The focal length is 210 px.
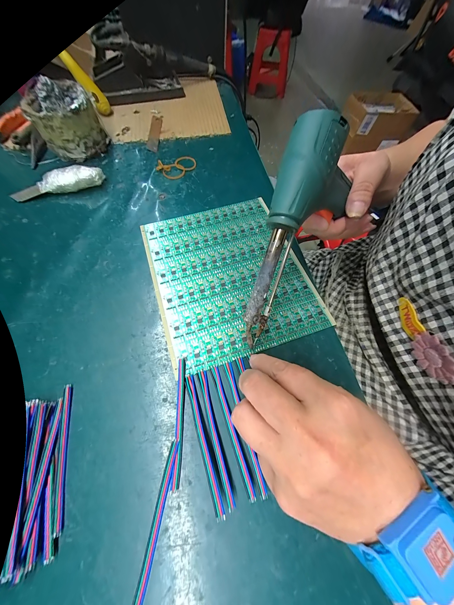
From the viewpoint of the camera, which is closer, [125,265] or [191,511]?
[191,511]

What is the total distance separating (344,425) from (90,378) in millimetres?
201

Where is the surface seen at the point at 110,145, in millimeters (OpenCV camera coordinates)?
(-183, -246, 328)

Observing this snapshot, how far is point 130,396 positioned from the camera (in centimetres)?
18.3

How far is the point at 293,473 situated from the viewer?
0.11m

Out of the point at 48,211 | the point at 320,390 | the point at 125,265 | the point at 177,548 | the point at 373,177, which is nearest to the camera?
the point at 320,390

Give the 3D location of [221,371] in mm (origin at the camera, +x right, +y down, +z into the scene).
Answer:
(-5, 64, 192)

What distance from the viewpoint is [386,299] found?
0.20 metres

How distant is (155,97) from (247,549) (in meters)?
0.61

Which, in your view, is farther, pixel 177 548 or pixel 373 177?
pixel 373 177

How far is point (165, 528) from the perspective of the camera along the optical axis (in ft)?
0.48

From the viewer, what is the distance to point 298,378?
0.444 feet

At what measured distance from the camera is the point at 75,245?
25.1 cm

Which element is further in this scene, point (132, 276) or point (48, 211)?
point (48, 211)

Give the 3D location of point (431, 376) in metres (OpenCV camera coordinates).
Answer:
(0.168, 0.061, 0.173)

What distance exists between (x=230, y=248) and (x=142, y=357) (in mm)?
154

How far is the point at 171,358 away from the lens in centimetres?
19.6

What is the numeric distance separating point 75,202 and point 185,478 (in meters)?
0.35

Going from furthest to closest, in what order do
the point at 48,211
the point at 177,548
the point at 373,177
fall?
the point at 48,211
the point at 373,177
the point at 177,548

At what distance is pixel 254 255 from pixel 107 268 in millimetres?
169

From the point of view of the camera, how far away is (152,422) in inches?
6.90

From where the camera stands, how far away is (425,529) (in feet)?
0.33

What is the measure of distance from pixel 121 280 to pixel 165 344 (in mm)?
92
